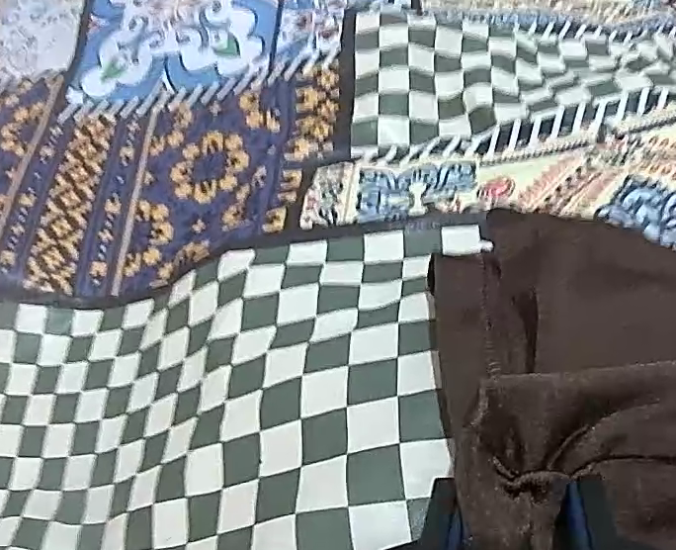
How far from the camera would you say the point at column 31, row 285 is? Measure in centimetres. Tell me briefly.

The z-distance from the camera to the point at column 31, row 285 is 27.0 cm.

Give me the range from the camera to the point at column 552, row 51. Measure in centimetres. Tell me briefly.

In this image, the depth of the point at column 552, row 51 is roughly 31.1 cm.

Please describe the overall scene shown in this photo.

A dark brown piece of fabric lies crumpled on a patterned cloth surface. The surface combines checkered panels with ornate floral and geometric panels. Dark gripper tips are visible at the bottom edge, near the brown fabric.

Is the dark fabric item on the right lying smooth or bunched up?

Bunched and folded

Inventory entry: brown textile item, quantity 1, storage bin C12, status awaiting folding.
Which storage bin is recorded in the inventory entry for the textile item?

Bin C12

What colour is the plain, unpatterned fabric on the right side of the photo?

The plain fabric is dark brown.

